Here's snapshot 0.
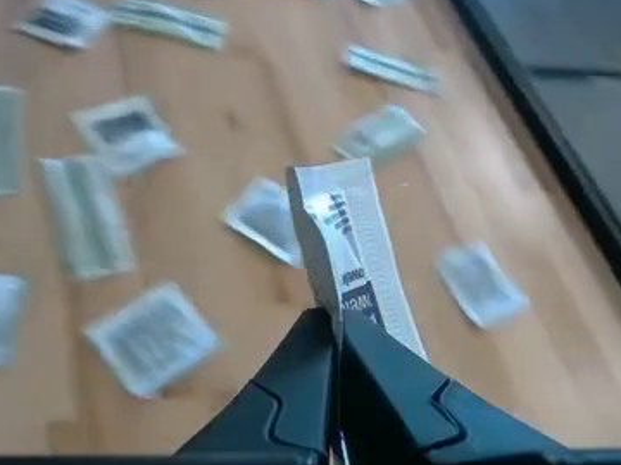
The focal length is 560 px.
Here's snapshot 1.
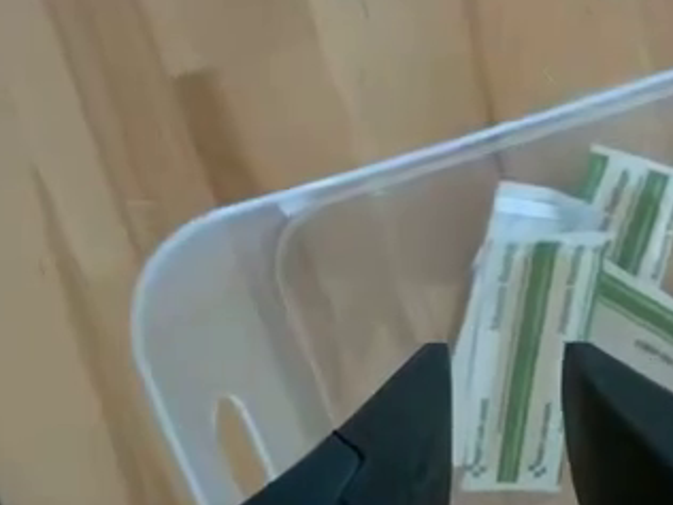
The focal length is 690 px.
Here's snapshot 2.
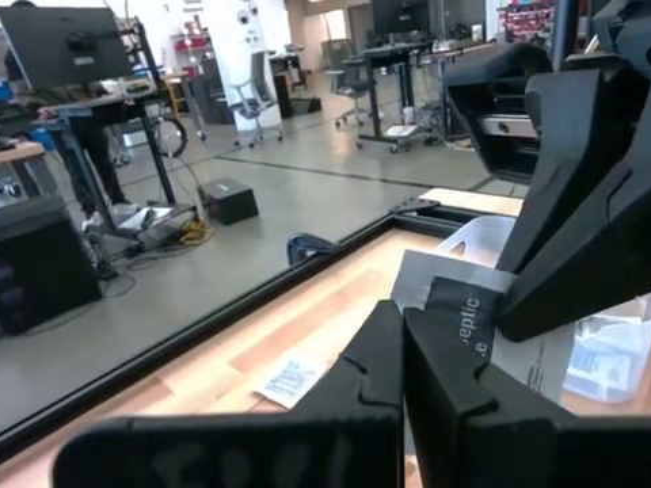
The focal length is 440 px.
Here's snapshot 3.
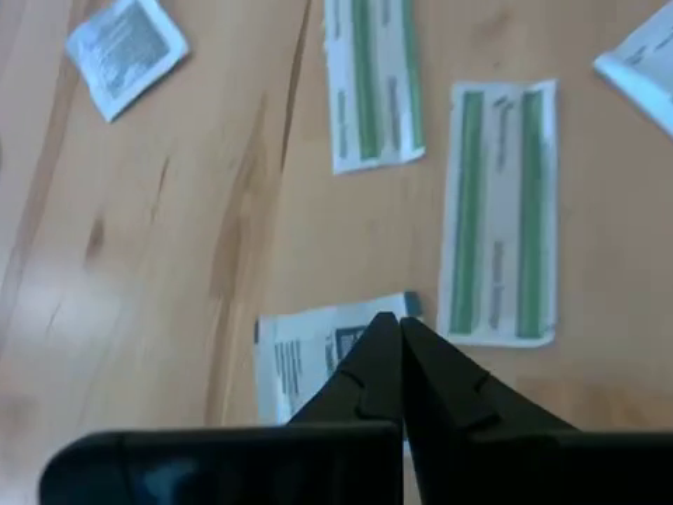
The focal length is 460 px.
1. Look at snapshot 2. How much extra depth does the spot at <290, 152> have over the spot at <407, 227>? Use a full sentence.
Taking the spot at <407, 227> as the reference, the spot at <290, 152> is farther away by 432.1 centimetres.
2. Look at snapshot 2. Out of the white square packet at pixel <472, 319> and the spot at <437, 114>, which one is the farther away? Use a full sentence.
In terms of distance to the camera, between the white square packet at pixel <472, 319> and the spot at <437, 114> the larger belongs to the spot at <437, 114>.
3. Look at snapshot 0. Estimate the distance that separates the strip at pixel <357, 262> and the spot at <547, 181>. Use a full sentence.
The 3D distance between the strip at pixel <357, 262> and the spot at <547, 181> comes to 41.7 centimetres.
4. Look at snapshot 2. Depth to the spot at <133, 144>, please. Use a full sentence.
The distance from the camera to the spot at <133, 144> comes out to 454.6 centimetres.
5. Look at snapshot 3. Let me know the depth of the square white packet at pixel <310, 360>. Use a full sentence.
The camera is separated from the square white packet at pixel <310, 360> by 15.2 centimetres.
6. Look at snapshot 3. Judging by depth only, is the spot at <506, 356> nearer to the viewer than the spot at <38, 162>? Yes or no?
yes
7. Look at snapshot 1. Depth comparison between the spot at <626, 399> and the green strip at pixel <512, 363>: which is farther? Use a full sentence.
Given the spot at <626, 399> and the green strip at pixel <512, 363>, the farther one from the lens is the green strip at pixel <512, 363>.
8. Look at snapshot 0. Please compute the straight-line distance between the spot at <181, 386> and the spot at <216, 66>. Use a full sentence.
Going straight from the spot at <181, 386> to the spot at <216, 66> covers 25.8 centimetres.
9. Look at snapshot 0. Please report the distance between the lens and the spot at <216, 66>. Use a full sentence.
The camera sees the spot at <216, 66> at a depth of 44.2 centimetres.
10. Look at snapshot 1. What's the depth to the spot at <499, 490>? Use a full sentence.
The depth of the spot at <499, 490> is 21.6 centimetres.
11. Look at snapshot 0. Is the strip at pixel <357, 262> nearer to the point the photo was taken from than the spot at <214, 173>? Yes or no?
yes
